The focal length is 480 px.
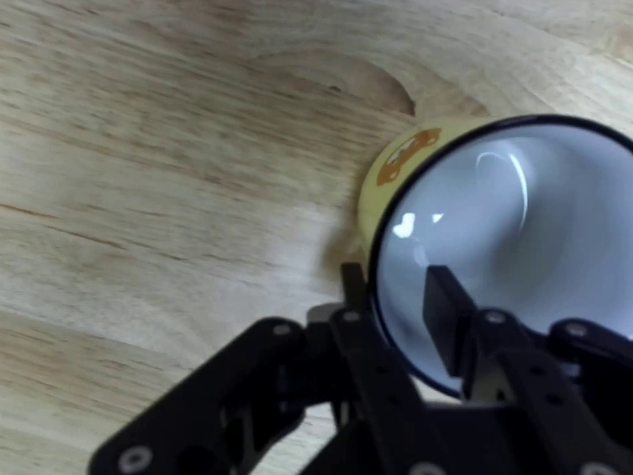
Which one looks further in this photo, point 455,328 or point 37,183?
point 37,183

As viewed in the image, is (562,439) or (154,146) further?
(154,146)

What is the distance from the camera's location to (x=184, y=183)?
0.23 metres

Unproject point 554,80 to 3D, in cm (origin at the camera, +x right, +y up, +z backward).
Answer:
(10.5, 6.9, -21.5)

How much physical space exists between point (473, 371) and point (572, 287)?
86mm

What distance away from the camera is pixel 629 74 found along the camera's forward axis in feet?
0.70

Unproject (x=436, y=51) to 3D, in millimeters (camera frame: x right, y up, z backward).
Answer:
(52, 80, -210)

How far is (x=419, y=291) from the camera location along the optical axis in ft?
0.72

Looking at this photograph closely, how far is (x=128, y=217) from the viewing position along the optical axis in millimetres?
229

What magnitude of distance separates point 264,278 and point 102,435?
132mm

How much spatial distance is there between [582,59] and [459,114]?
0.06m

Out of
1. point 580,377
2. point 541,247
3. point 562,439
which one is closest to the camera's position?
point 562,439

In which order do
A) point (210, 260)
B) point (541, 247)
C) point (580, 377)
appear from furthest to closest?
point (210, 260)
point (541, 247)
point (580, 377)

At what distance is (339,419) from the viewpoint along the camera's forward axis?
0.12 m

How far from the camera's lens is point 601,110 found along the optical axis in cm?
21.9

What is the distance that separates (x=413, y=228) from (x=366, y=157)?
1.60 inches

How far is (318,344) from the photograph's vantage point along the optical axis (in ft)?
0.41

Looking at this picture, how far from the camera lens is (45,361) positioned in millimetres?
252

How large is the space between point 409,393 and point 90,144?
0.620 ft

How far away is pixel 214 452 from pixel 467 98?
0.609ft

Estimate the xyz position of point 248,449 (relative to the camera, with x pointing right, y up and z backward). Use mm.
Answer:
(-15, -46, -104)

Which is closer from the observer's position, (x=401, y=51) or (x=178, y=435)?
(x=178, y=435)

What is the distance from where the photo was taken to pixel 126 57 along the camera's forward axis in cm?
20.8
